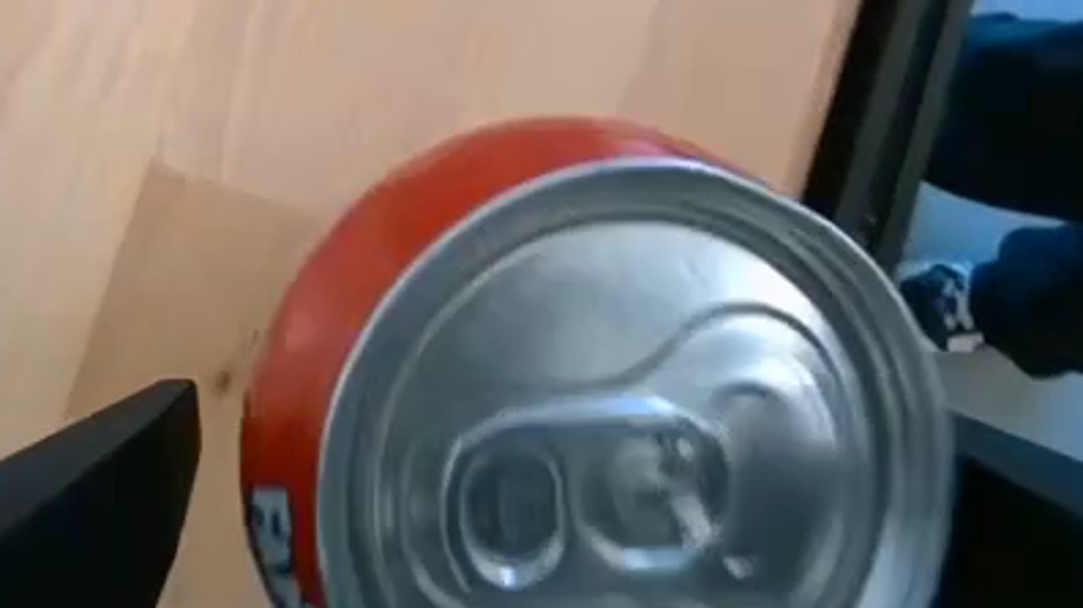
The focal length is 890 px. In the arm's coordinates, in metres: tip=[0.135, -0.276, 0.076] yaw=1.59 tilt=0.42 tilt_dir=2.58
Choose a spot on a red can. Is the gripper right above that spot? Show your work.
Red can: pixel (596, 500)
Going straight down, the gripper lands at: (506, 416)
Gap right in the picture: about -0.003 m
Gap up in the picture: about -0.001 m
Picture right, in the arm's axes = (cos(yaw), sin(yaw)) = (cos(1.59), sin(1.59)) = (-0.019, 1.000)
Picture up, in the arm's axes = (-sin(yaw), cos(yaw)) = (-1.000, -0.019)
Move = gap right * picture right + gap up * picture up = -0.003 * (-0.019, 1.000) + (-0.001) * (-1.000, -0.019) = (0.001, -0.003) m
Goal = tip + move = (0.135, -0.276) + (0.001, -0.003) = (0.136, -0.279) m
Distance to move = sqrt(0.001^2 + (-0.003)^2) = 0.003 m
Lined up (within 0.02 m)? 0.003 < 0.02, so yes
